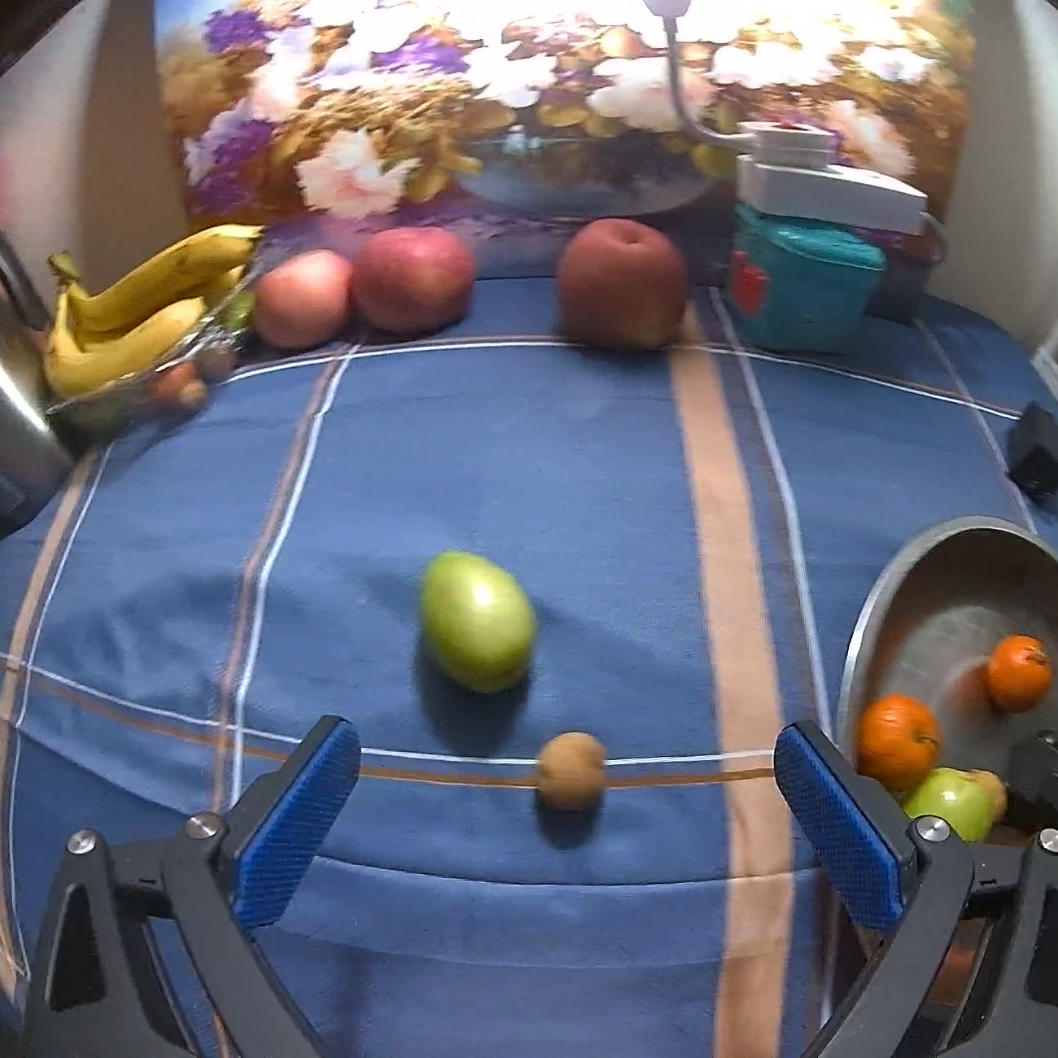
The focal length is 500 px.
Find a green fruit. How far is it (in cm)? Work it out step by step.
Position in the image: (479, 622)
Edge pixels: (463, 685), (488, 561)
Apparent size = √((488 - 463)² + (685 - 561)²) = 126 px
Real size ≈ 4.3 cm
Distance from the camera = focal length · real size / apparent size = 500 · 4.3 / 126 = 17.1 cm
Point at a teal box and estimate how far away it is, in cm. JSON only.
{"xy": [800, 281], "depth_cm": 22.5}
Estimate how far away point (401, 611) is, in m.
0.194
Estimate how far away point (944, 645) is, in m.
0.184
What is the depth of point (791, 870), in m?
0.145
